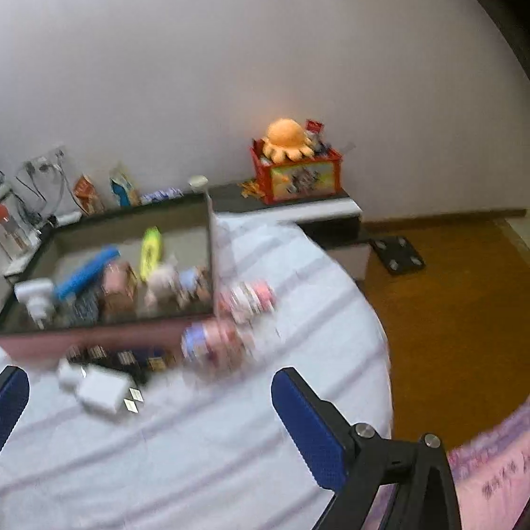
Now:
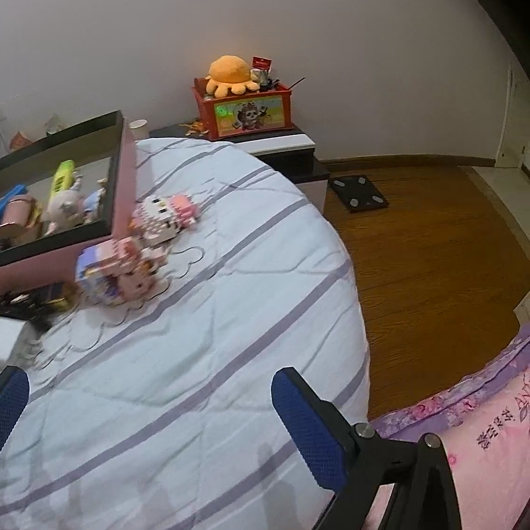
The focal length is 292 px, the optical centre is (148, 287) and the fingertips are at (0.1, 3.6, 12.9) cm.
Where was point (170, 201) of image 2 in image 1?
[254, 288]
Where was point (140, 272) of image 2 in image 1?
[234, 348]
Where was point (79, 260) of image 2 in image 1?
[185, 334]
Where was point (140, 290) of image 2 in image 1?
[230, 361]
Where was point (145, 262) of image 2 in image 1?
[238, 341]
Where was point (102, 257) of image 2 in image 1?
[208, 336]
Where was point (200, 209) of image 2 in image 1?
[276, 297]
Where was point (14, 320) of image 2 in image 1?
[119, 375]
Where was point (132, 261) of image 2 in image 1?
[230, 340]
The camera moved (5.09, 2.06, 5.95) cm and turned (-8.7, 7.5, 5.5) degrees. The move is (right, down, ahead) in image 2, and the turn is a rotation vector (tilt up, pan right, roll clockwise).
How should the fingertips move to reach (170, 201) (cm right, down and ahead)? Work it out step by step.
Same point in image 1: (254, 288)
Lens distortion: too large to triangulate
Estimated depth ≈ 24.5 cm
Right of the camera ≈ 1.9 cm
Down from the camera ≈ -7.5 cm
Offset = (right, down, depth) - fingertips = (1.9, -7.5, 24.5) - (0.1, 3.6, 12.9) = (1.8, -11.1, 11.6) cm
Between the fingers? no
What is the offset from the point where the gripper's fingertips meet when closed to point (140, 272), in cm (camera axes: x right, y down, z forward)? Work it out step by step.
Same point in image 1: (234, 348)
Lens distortion: too large to triangulate
Estimated depth ≈ 19.7 cm
Right of the camera = (x - centre x) × depth / focal length = (140 - 148) × 19.7 / 292 = -0.5 cm
Down from the camera = (y - centre y) × depth / focal length = (272 - 287) × 19.7 / 292 = -1.0 cm
Offset = (right, down, depth) - fingertips = (-0.5, -1.0, 19.7) - (0.1, 3.6, 12.9) = (-0.6, -4.6, 6.8) cm
Between the fingers? no
